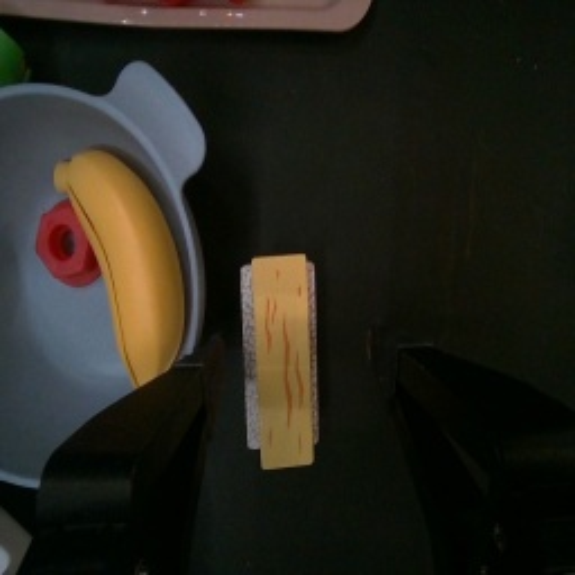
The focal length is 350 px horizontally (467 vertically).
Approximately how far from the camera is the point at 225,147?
0.206 metres

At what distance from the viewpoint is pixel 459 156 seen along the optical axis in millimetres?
214

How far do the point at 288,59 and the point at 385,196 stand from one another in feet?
0.273

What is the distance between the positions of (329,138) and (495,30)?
113 mm

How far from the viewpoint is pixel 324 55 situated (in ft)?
0.676

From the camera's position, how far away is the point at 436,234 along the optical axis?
0.216 meters

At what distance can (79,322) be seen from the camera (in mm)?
207

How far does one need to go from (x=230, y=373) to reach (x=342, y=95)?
14.2 centimetres

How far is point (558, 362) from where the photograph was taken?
0.224m

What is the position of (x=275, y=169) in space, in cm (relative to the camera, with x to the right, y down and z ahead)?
(-0.8, -5.3, 20.8)

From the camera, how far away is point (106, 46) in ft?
0.657

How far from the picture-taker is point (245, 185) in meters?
0.208

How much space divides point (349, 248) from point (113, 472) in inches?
6.58

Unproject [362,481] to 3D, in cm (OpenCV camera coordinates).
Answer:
(4.7, 9.1, 22.2)

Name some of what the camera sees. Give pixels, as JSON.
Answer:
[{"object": "yellow wooden block", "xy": [281, 360]}]
